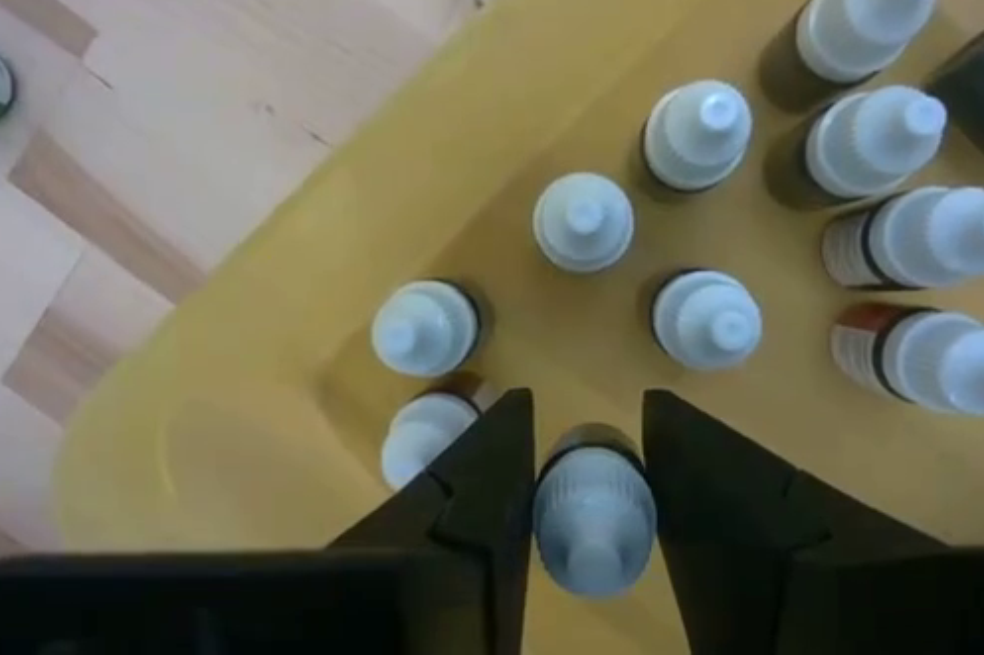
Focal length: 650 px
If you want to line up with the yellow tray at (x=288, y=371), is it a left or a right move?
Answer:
Hmm, left.
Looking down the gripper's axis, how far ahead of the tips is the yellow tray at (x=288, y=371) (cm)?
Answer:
Roughly 4.4 centimetres ahead of the tips.
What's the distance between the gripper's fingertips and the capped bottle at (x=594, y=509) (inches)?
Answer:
Around 1.1 inches to the capped bottle at (x=594, y=509).
